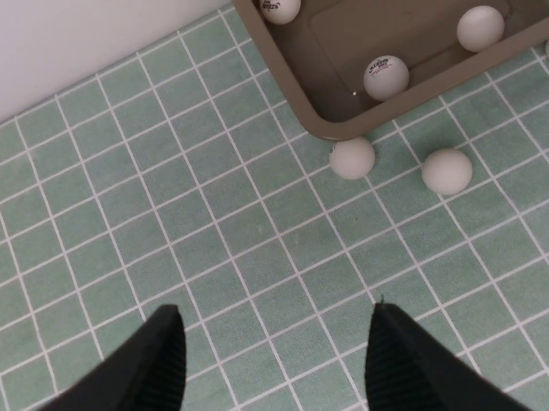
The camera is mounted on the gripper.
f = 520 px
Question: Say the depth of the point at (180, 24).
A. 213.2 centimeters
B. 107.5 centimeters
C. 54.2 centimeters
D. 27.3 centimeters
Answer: C

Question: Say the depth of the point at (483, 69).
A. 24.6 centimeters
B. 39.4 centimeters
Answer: B

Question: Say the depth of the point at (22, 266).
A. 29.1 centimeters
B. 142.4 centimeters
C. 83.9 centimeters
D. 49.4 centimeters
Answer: D

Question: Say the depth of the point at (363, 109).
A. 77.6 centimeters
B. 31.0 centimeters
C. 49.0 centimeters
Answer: C

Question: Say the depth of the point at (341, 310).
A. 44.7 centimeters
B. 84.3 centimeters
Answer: A

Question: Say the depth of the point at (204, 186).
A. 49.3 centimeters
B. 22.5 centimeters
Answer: A

